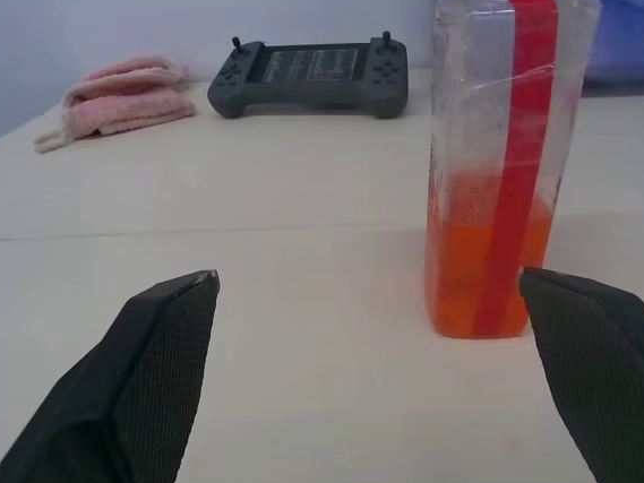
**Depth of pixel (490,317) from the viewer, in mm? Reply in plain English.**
Seen from the camera, pixel (490,317) lies at a depth of 177 mm.

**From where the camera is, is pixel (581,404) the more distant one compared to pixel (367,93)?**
no

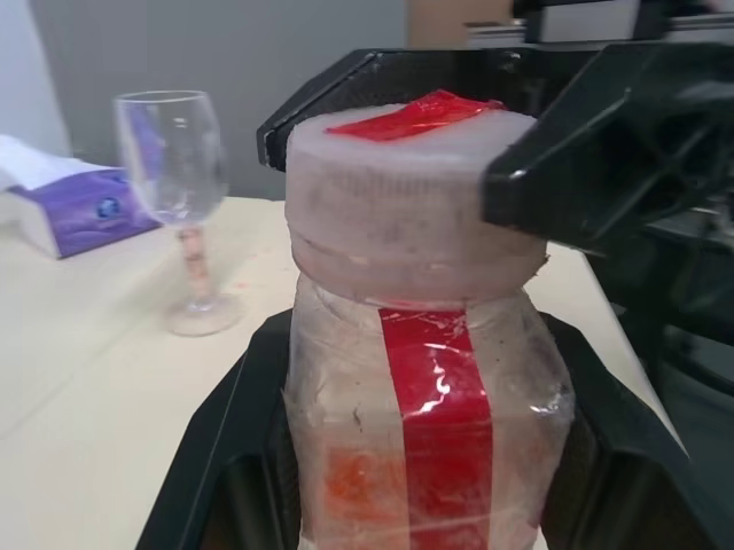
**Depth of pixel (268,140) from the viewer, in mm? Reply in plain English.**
Seen from the camera, pixel (268,140) lies at a depth of 74 mm.

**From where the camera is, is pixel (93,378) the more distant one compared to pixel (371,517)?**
yes

